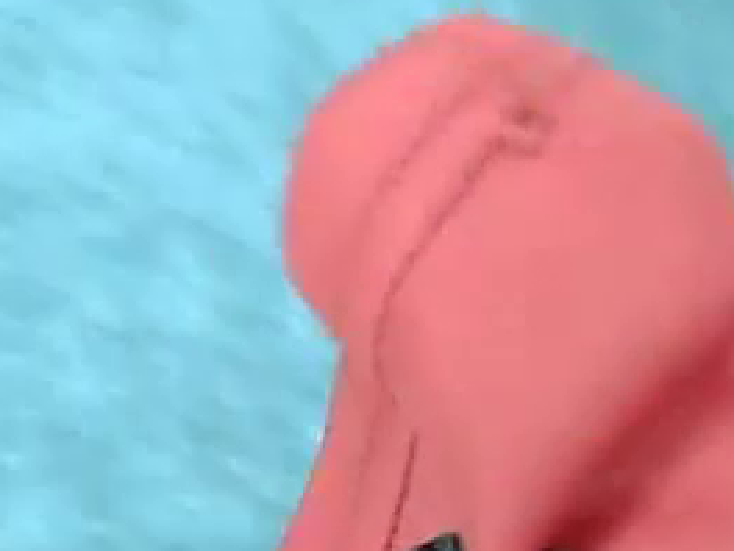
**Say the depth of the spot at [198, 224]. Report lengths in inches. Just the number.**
9.1

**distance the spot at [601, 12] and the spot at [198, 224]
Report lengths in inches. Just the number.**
3.4

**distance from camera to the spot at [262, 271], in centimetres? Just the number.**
23.1

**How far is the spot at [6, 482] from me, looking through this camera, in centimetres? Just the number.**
22.4

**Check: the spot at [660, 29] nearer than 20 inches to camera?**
yes

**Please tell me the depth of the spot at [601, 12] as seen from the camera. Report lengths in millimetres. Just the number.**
241

